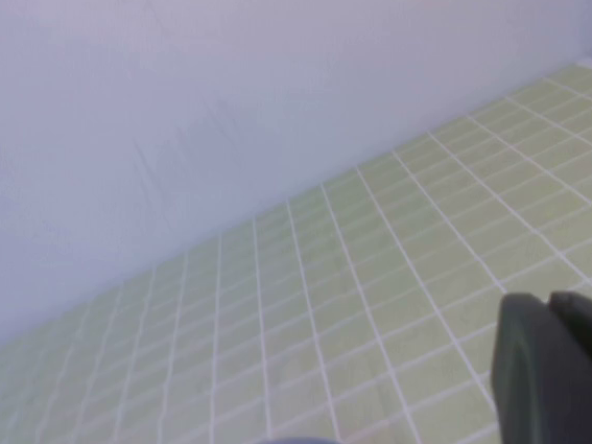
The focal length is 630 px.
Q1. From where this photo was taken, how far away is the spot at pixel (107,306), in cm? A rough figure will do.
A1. 81

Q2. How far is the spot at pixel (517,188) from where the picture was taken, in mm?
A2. 583

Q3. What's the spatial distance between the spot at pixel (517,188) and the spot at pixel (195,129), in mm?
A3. 357

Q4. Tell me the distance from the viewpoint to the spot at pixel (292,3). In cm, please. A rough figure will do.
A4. 66

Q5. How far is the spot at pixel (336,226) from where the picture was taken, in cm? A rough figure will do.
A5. 69

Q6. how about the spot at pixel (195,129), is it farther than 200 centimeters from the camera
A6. No

